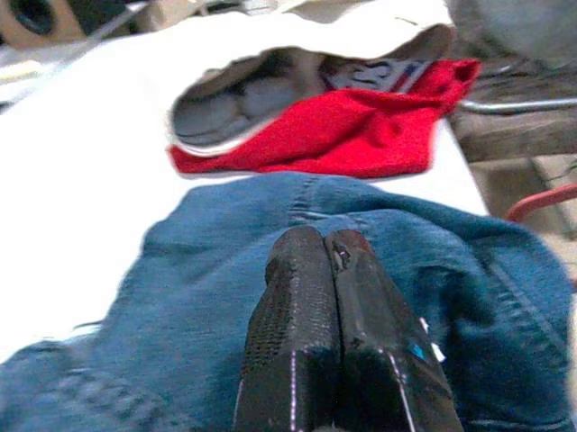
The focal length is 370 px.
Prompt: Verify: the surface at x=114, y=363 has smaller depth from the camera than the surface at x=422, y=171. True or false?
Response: True.

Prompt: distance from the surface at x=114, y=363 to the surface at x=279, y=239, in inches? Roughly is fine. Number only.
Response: 3

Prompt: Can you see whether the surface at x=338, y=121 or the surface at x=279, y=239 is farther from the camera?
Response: surface at x=338, y=121

